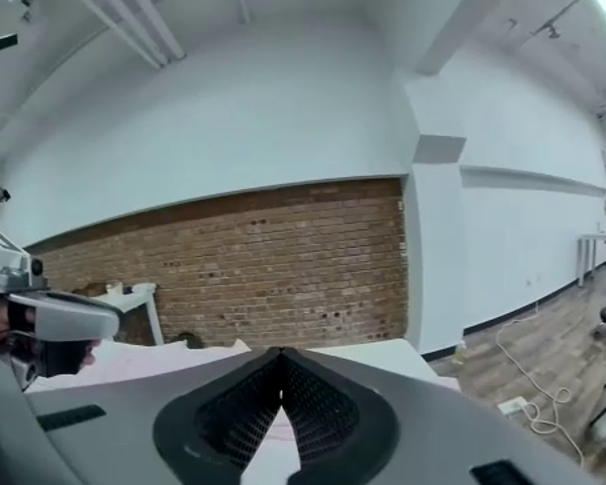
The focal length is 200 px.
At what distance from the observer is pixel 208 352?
488mm

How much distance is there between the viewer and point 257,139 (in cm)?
128.7

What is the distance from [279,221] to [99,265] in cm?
180.6

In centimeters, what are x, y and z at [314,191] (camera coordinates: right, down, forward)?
(9.0, -37.2, 144.4)

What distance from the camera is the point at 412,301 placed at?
1436 mm

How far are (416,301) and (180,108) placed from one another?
2.329 m

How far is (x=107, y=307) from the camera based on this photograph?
12.3cm

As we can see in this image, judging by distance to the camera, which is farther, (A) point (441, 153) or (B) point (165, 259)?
(B) point (165, 259)

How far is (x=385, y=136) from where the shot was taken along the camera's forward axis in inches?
52.21

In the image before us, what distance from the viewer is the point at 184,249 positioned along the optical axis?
1.411 metres

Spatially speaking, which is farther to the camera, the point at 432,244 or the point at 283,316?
the point at 283,316

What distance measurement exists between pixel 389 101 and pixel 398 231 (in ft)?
3.229

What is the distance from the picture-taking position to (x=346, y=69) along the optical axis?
1.294 m

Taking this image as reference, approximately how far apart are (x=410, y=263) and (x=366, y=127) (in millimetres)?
1038

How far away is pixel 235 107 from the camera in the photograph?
4.158ft

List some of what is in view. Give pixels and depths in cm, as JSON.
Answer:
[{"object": "robe", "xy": [164, 363], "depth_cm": 40.8}]

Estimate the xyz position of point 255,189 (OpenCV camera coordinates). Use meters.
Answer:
(-0.329, -0.370, 1.354)
